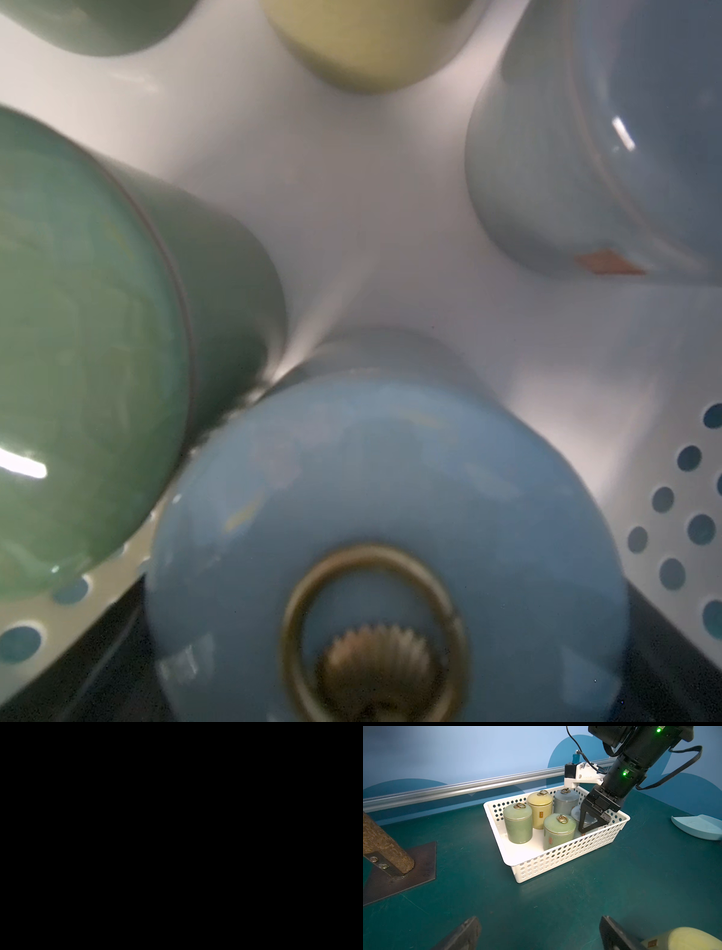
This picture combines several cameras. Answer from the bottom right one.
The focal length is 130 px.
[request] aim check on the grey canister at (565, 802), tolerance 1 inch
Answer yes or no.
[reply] no
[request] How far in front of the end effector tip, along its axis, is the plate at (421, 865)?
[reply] roughly 7.9 inches
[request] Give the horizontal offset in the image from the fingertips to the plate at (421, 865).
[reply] 11.7 inches to the left
